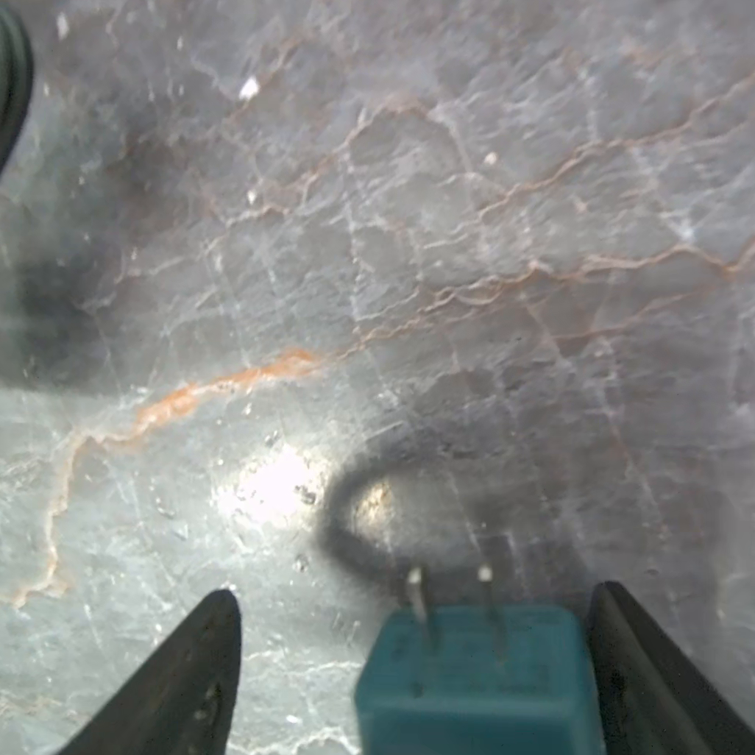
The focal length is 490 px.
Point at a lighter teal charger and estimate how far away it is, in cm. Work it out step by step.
Pixel: (477, 690)
Edges: (355, 699), (596, 699)
Size in pixels = 596 − 355 = 241 px
True size ≈ 4.2 cm
Distance = focal length × true size ÷ size in pixels = 490 × 4.2 ÷ 241 = 8.5 cm
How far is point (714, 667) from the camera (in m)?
0.094
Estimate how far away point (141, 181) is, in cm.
11.6
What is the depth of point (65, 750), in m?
0.063
